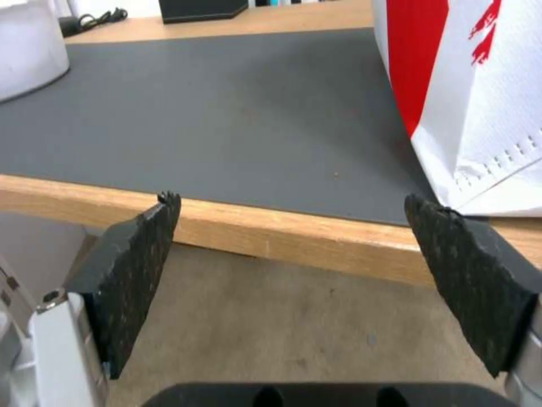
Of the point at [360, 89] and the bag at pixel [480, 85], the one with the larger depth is the point at [360, 89].
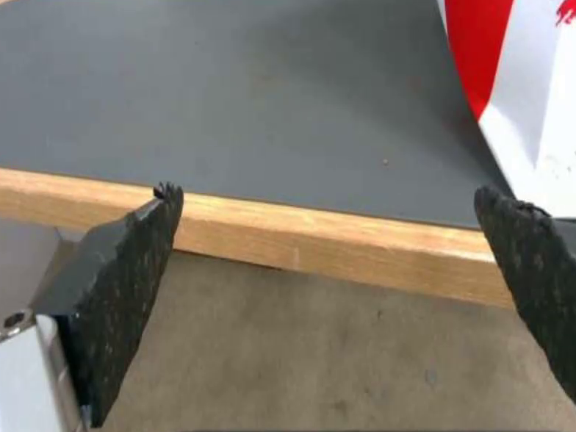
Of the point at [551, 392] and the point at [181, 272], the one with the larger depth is the point at [181, 272].
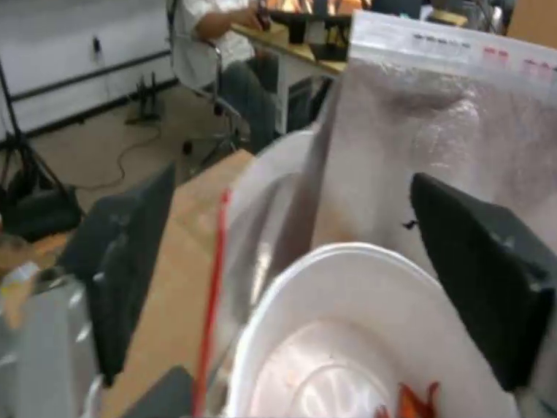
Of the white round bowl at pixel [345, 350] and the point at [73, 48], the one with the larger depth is the point at [73, 48].
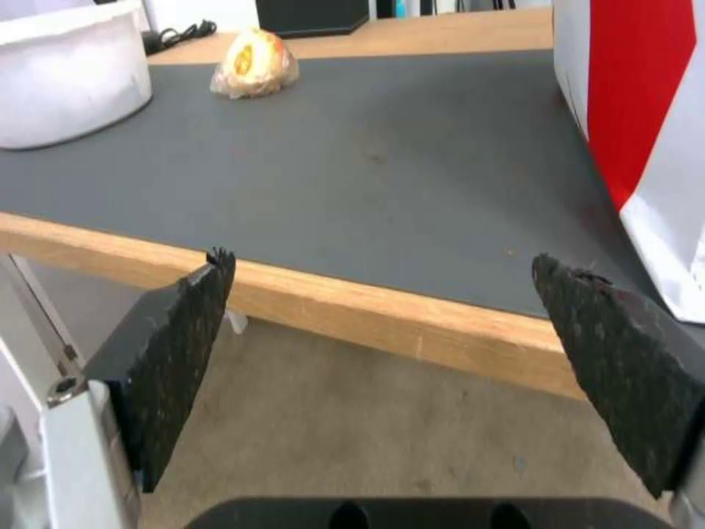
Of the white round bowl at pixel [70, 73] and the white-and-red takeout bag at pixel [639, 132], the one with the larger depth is the white round bowl.
